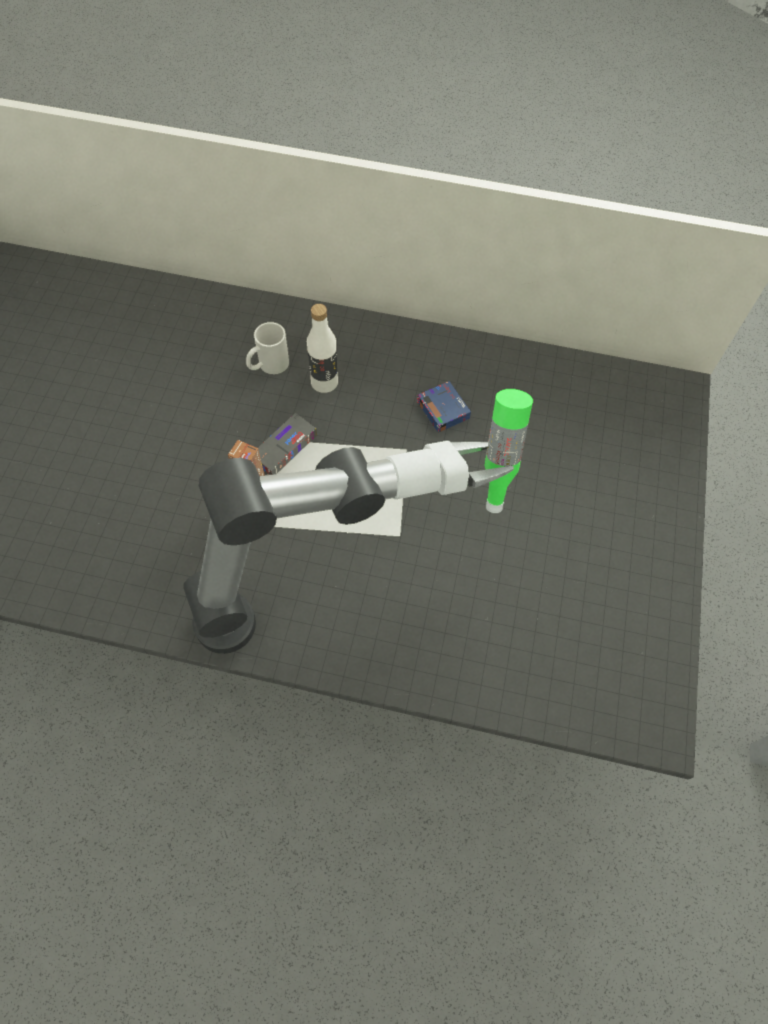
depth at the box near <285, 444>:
5.4 feet
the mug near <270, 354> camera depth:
5.6 feet
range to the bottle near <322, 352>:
5.3 feet
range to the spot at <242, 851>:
6.2 feet
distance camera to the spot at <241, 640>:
4.7 feet
